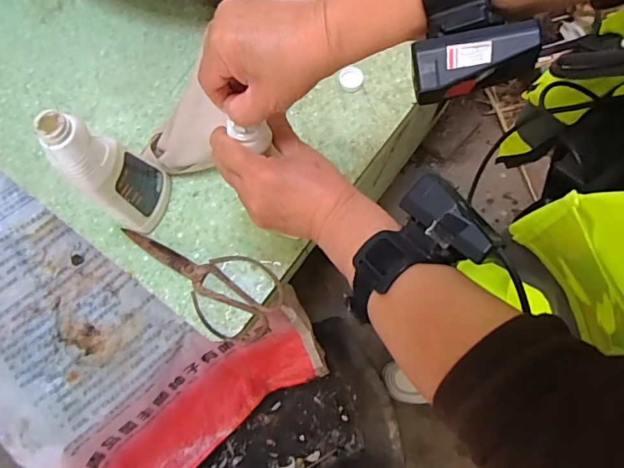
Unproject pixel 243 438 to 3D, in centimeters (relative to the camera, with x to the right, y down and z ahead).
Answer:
(-16.2, 48.5, 111.1)

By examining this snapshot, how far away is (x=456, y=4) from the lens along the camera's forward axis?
0.886 ft

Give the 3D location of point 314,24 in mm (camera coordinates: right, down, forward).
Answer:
(1, -130, 293)

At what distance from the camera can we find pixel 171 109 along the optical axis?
24.56 inches

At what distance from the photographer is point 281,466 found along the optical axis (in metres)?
1.100

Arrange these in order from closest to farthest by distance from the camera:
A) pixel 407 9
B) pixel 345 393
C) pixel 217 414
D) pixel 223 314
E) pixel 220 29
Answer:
pixel 407 9
pixel 220 29
pixel 223 314
pixel 217 414
pixel 345 393

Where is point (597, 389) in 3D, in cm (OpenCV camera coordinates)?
(12.3, 6.7, 20.8)

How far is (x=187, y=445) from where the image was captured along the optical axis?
3.193 feet

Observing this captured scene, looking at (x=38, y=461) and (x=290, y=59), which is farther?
(x=38, y=461)

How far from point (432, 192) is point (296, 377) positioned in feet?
2.494

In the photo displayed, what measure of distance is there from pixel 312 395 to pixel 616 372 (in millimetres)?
991

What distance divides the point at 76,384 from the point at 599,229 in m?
0.852

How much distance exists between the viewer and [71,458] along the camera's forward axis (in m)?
0.805

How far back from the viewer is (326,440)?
111.8cm

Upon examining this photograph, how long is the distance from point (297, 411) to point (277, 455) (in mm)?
108

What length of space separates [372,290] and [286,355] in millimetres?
710

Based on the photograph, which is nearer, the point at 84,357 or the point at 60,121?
the point at 60,121

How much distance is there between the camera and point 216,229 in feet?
1.885

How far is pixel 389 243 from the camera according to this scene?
12.33 inches

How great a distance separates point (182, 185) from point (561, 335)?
0.457 m

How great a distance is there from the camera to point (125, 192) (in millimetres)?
473

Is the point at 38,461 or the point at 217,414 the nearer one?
the point at 38,461

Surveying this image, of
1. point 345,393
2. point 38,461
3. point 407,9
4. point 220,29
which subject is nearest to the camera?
point 407,9
